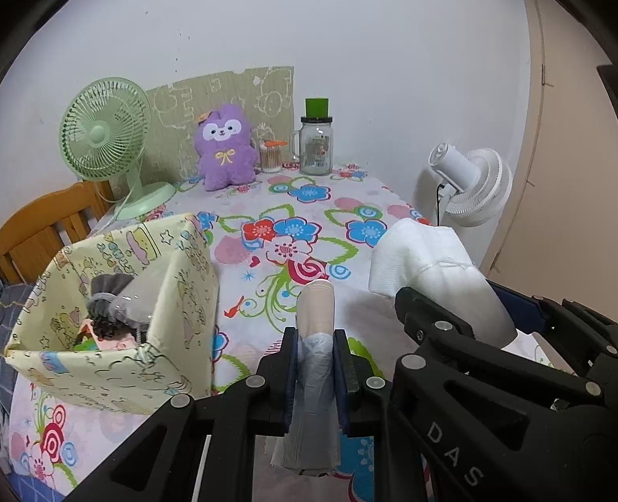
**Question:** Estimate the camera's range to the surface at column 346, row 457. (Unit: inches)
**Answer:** 5.0 inches

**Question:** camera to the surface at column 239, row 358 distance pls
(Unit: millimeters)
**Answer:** 197 millimeters

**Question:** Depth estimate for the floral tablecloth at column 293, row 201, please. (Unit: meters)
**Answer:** 0.450 meters

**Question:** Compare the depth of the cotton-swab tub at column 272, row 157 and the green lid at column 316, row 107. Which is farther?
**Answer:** The cotton-swab tub

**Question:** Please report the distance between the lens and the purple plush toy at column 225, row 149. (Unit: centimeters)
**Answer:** 49.1 centimeters

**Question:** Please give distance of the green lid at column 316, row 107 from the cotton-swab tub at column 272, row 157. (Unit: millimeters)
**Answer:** 167 millimeters

